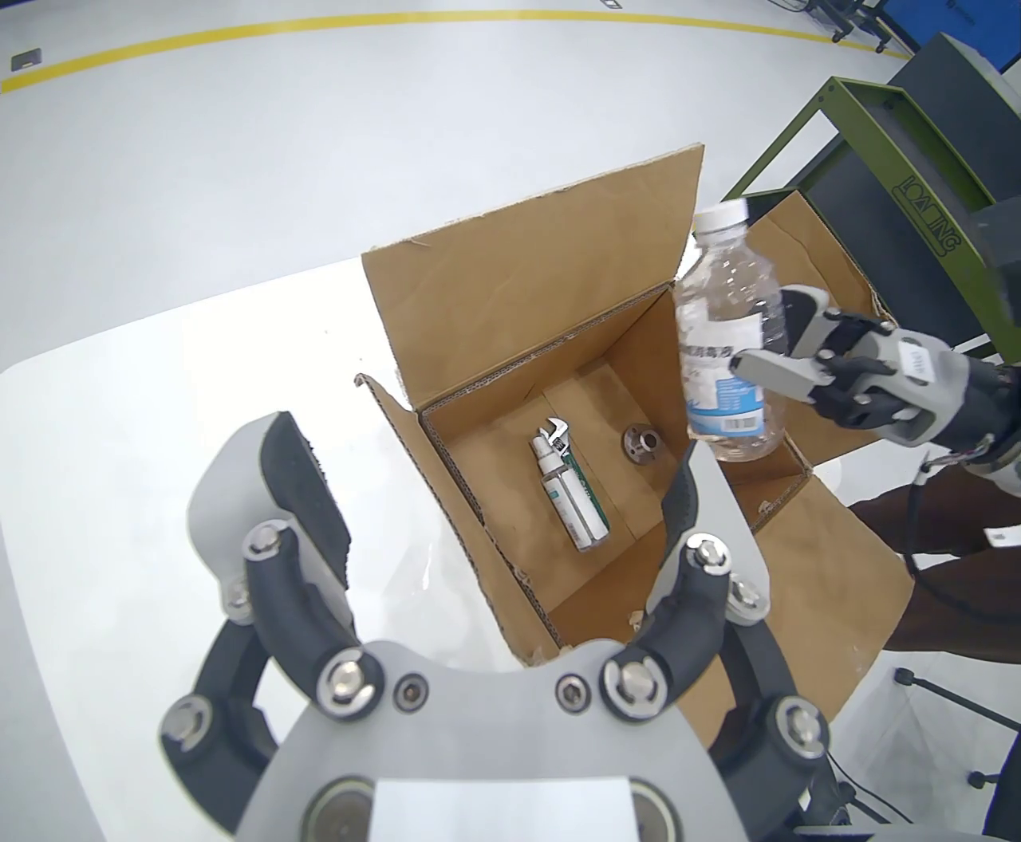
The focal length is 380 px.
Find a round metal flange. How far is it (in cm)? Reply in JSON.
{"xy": [640, 444], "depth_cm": 48.9}
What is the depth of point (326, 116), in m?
1.355
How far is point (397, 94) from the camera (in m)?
1.474
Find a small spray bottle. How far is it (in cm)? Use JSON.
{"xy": [569, 497], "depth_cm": 42.7}
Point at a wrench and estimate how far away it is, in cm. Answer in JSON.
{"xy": [559, 434], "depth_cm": 47.3}
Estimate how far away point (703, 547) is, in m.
0.085
